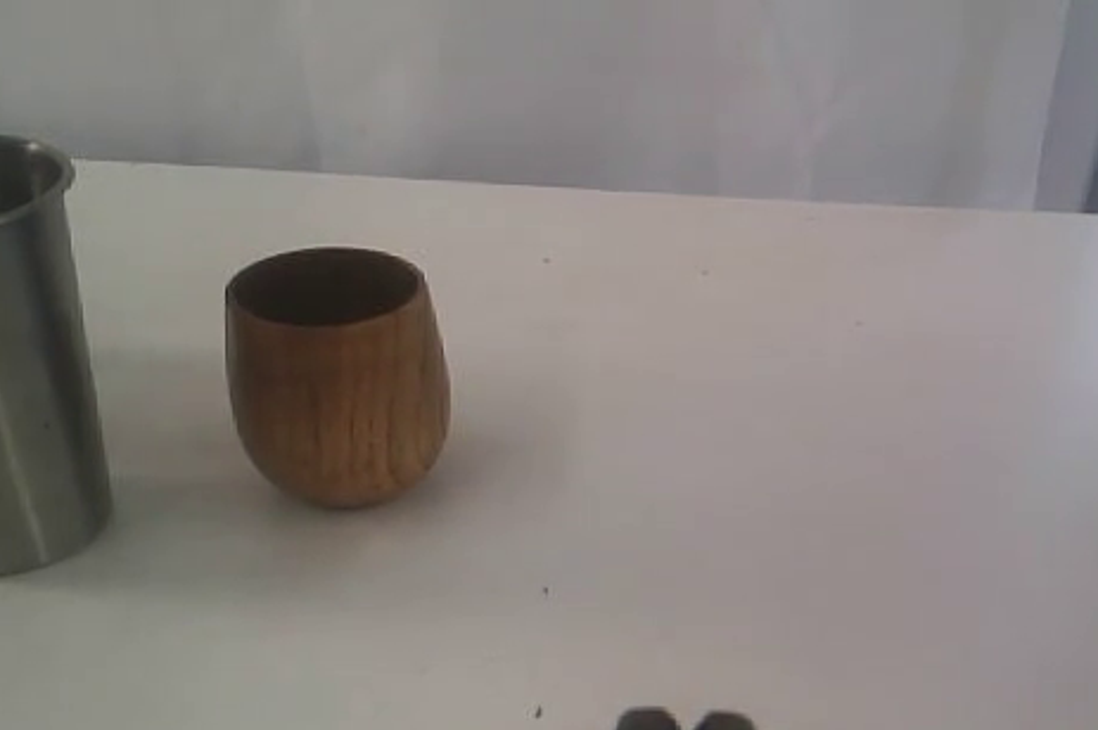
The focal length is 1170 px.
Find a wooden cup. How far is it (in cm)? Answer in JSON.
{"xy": [337, 380], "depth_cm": 41.9}
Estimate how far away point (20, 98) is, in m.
0.736
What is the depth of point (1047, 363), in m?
0.589
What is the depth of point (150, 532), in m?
0.436
